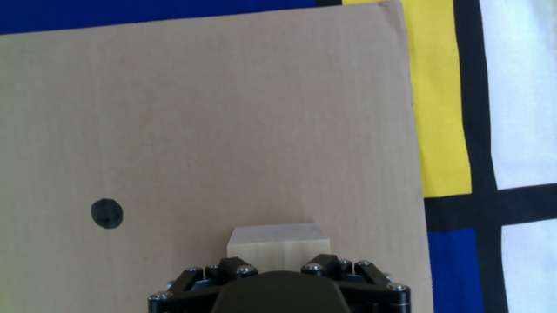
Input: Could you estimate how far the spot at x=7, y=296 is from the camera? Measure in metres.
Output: Around 0.276 metres
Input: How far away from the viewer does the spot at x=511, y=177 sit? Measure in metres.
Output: Around 0.299 metres
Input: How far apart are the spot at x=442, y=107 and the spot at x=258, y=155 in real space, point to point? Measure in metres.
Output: Around 0.142 metres
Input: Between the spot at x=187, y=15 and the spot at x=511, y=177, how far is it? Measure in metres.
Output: Around 0.269 metres
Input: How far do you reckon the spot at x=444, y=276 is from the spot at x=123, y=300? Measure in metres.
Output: Around 0.235 metres
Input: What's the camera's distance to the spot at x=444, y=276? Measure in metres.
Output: Around 0.296 metres
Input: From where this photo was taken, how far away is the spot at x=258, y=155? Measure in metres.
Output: Around 0.284 metres
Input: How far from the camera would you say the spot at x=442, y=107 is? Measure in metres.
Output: Around 0.295 metres
